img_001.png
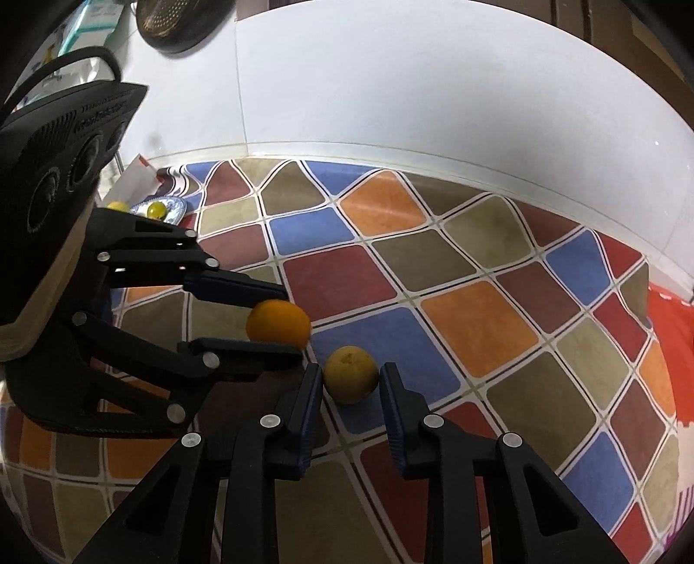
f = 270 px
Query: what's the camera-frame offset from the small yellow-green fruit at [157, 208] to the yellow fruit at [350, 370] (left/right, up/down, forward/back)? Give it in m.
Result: 0.246 m right; 0.145 m down; 0.153 m back
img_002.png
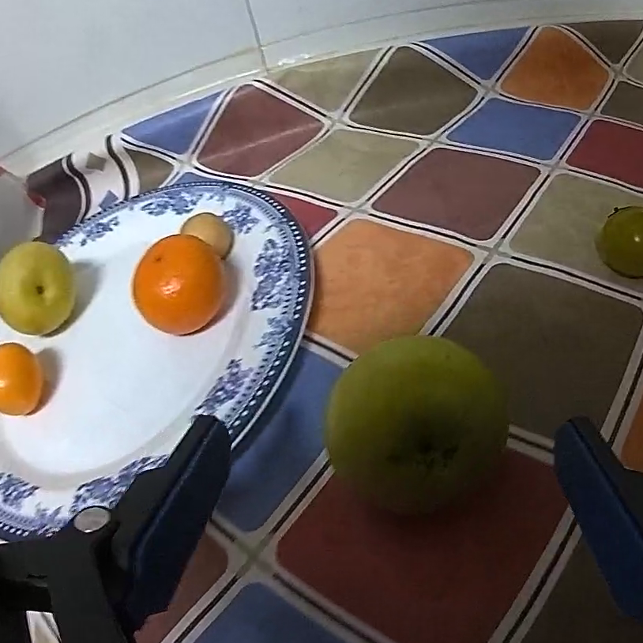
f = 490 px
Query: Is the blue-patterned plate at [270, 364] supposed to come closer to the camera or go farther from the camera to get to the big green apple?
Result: closer
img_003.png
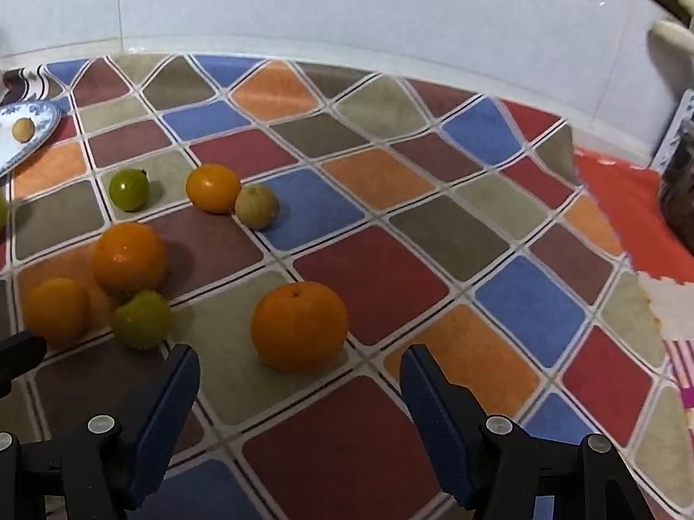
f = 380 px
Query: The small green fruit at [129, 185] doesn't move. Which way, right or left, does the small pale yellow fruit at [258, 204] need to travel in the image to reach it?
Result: left
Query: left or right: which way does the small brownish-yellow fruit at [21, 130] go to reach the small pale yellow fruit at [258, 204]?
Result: right
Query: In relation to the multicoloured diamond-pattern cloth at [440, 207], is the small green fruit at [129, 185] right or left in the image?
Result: left
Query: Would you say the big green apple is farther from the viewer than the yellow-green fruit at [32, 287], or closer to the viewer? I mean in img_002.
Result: closer
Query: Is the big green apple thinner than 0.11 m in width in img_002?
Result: yes
